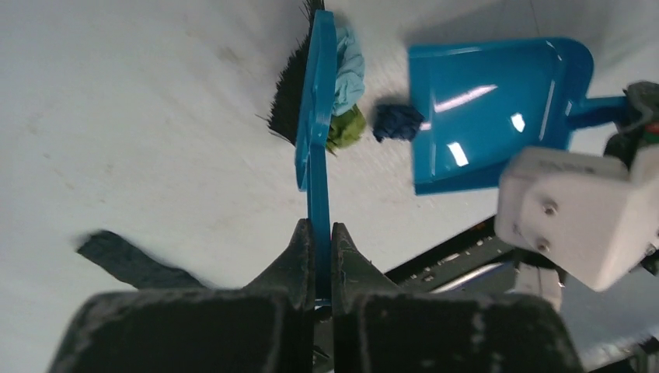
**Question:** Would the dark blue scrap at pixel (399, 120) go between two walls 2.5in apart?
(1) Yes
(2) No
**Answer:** 1

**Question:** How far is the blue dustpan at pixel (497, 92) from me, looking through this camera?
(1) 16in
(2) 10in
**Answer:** 2

